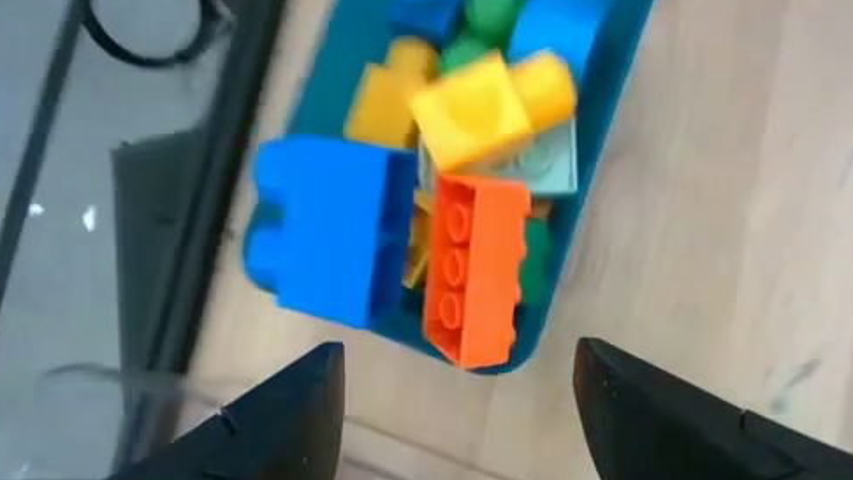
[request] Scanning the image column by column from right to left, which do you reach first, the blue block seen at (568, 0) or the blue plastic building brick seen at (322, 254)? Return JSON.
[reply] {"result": "the blue block"}
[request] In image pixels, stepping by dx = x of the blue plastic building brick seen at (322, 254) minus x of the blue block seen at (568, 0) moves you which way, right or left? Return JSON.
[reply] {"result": "left"}
